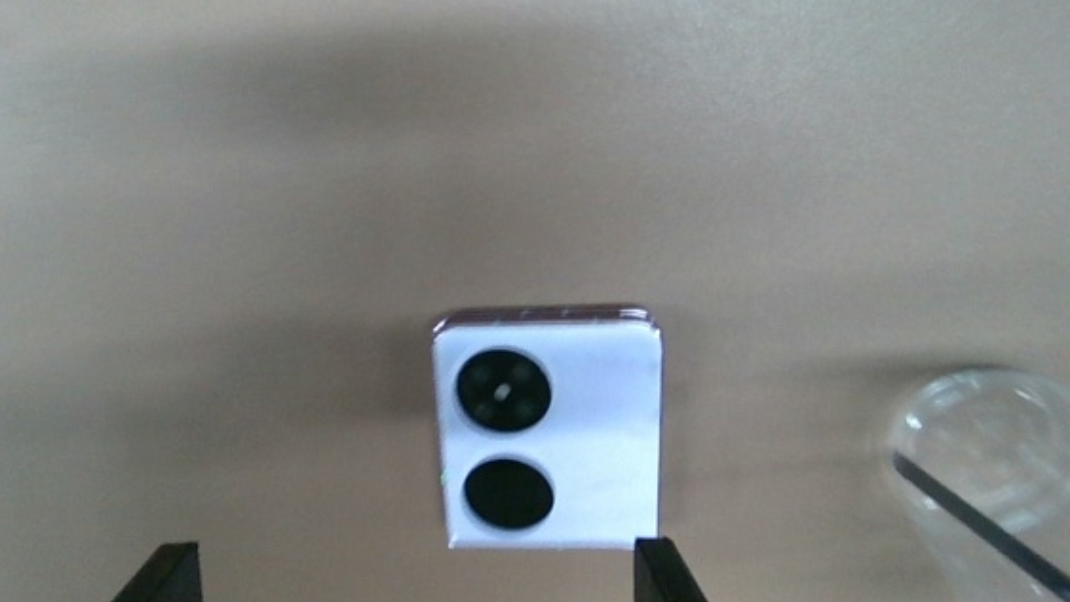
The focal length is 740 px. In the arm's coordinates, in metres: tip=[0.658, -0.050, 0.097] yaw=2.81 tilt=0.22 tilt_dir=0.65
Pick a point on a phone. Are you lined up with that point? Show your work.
Phone: at (548, 390)
Going straight down, the gripper lands at: (464, 380)
Offset right in the picture ≈ 0.028 m
Offset up in the picture ≈ -0.002 m
Picture right, in the arm's axes = (cos(yaw), sin(yaw)) = (cos(2.81), sin(2.81)) = (-0.946, 0.326)
Picture up, in the arm's axes = (-sin(yaw), cos(yaw)) = (-0.326, -0.946)
Move = offset right * picture right + offset up * picture up = 0.028 * (-0.946, 0.326) + (-0.002) * (-0.326, -0.946) = (-0.026, 0.011) m
Goal = tip + move = (0.658, -0.050) + (-0.026, 0.011) = (0.632, -0.039) m
Length of the move = sqrt((-0.026)^2 + 0.011^2) = 0.028 m
Lined up (within 0.02 m)? 0.028 >= 0.02, so no
